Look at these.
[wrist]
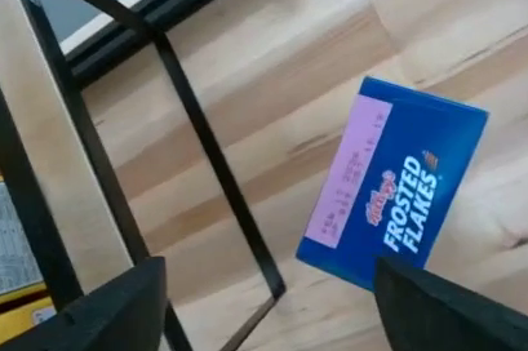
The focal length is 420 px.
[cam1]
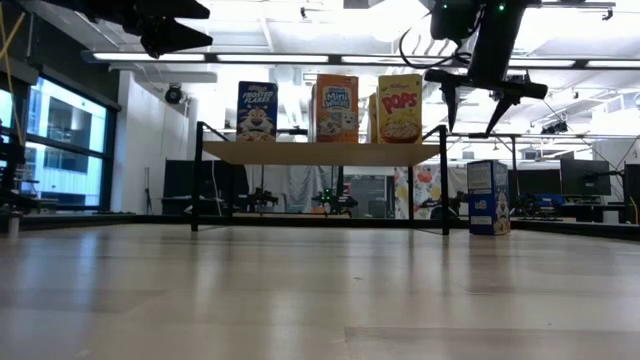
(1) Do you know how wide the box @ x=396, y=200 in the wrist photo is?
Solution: 0.042 m.
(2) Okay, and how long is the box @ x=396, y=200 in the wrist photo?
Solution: 0.071 m.
